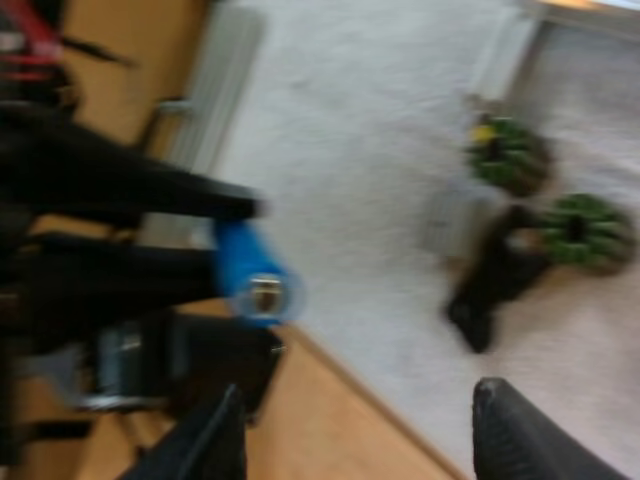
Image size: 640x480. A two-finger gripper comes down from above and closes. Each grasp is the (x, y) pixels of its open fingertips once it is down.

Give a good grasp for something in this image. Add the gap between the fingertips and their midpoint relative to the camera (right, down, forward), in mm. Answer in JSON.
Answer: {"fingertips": [[494, 205], [544, 116]], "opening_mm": 63, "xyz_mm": [122, -56, 391]}

